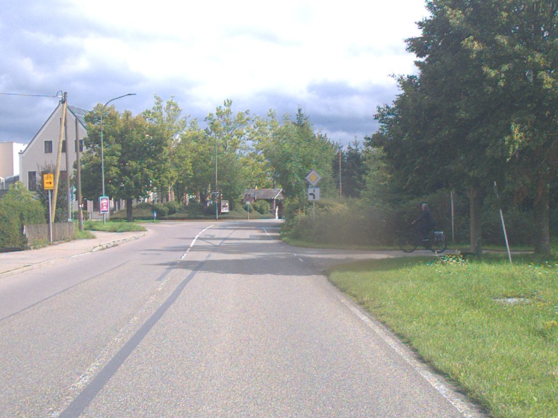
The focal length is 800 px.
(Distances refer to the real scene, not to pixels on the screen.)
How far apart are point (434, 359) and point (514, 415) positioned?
8.01 feet

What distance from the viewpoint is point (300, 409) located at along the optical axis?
6.48 meters

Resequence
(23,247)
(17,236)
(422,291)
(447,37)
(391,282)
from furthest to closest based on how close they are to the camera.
(17,236)
(23,247)
(447,37)
(391,282)
(422,291)

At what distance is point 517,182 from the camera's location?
799 inches

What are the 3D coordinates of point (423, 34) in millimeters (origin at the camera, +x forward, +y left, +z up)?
(23344, -4198, 4828)

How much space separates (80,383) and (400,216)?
28999 millimetres

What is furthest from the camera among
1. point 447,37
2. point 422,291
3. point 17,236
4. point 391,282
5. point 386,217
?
point 386,217

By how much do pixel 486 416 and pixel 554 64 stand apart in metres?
17.2

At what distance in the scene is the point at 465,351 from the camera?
852cm

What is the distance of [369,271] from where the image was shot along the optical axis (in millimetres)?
19306

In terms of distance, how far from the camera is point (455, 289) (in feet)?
48.3

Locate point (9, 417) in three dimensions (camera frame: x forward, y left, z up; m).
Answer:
(5.90, 2.01, -1.48)

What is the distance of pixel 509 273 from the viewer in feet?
55.0

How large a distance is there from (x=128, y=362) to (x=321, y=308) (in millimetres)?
5070

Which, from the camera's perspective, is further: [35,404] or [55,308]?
[55,308]

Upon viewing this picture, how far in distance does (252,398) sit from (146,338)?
354cm

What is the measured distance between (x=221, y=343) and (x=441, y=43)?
590 inches

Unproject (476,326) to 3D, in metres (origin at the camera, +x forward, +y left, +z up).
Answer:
(10.27, -2.52, -1.43)

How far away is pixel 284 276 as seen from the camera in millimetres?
19449

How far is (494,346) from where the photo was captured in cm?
879

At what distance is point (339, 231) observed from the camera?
36533 millimetres

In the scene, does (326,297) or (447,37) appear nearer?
(326,297)

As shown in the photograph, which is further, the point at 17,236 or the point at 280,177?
the point at 280,177
